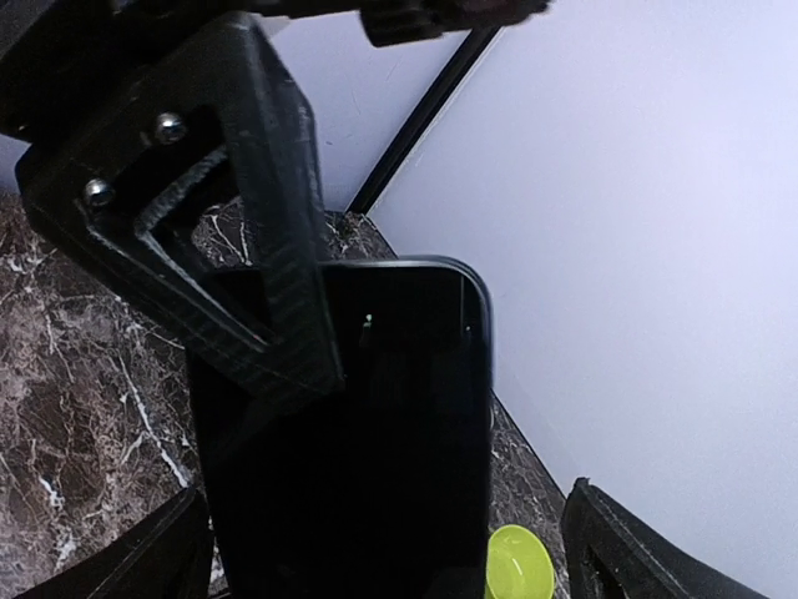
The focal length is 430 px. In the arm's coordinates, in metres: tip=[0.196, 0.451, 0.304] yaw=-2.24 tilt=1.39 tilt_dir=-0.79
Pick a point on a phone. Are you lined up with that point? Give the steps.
Phone: pixel (355, 498)
Going straight down, the gripper lands at: (389, 517)
Gap right in the image ≈ -0.010 m
Gap up in the image ≈ 0.003 m
Image right, in the arm's axes = (cos(yaw), sin(yaw)) = (cos(-2.24), sin(-2.24)) = (-0.620, -0.784)
Image up, in the arm's axes = (-sin(yaw), cos(yaw)) = (0.784, -0.620)
Move = gap right · image right + gap up · image up = -0.010 · (-0.620, -0.784) + 0.003 · (0.784, -0.620) = (0.009, 0.006) m
Goal = tip + move = (0.196, 0.451) + (0.009, 0.006) = (0.205, 0.457) m
Distance to move = √(0.009² + 0.006²) = 0.011 m
Lined up (within 0.02 m)? 0.011 < 0.02, so yes
